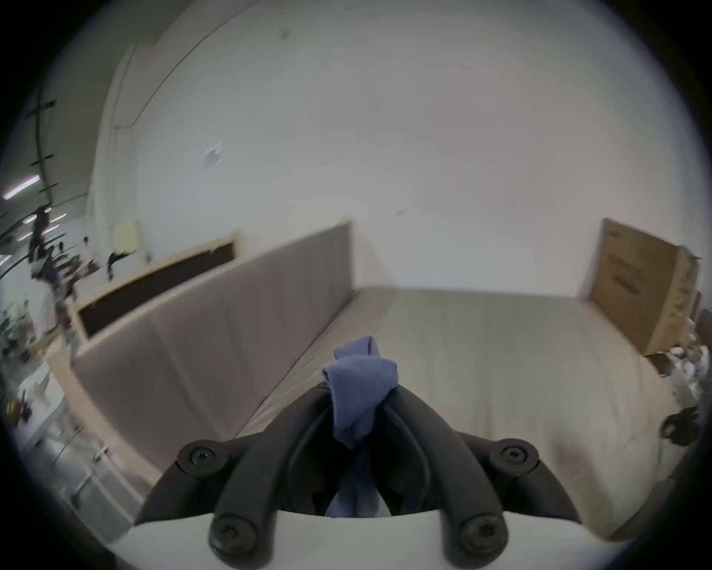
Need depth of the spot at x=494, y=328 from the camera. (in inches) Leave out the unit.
28.3
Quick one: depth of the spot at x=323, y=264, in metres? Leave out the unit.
0.801
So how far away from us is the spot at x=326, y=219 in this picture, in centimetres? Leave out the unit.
110.6
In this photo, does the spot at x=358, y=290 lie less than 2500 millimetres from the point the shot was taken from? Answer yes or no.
yes
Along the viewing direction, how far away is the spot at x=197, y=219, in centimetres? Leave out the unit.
140.6
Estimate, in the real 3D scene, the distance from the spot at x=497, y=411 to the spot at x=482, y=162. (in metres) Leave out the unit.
0.996
